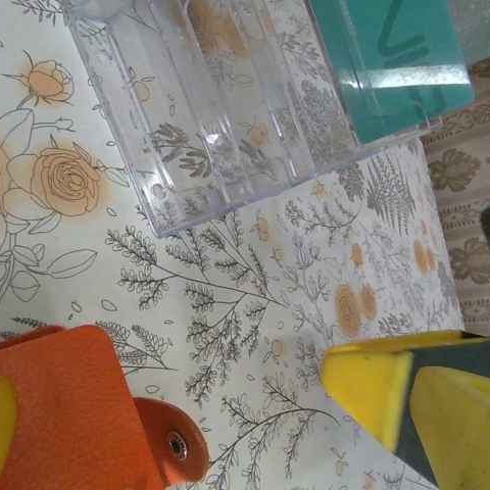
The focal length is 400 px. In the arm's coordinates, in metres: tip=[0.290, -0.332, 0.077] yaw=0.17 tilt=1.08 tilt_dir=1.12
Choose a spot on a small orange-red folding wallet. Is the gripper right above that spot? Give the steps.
Small orange-red folding wallet: pixel (69, 408)
Going straight down, the gripper lands at: (124, 392)
Offset right in the picture ≈ -0.016 m
Offset up in the picture ≈ -0.004 m
Picture right, in the arm's axes = (cos(yaw), sin(yaw)) = (cos(0.17), sin(0.17)) = (0.986, 0.169)
Picture up, in the arm's axes = (-sin(yaw), cos(yaw)) = (-0.169, 0.986)
Move = offset right * picture right + offset up * picture up = -0.016 * (0.986, 0.169) + (-0.004) * (-0.169, 0.986) = (-0.015, -0.007) m
New position = tip + move = (0.290, -0.332) + (-0.015, -0.007) = (0.275, -0.339) m
Length of the move = sqrt((-0.015)^2 + (-0.007)^2) = 0.017 m
Lined up (within 0.02 m)? 0.017 < 0.02, so yes
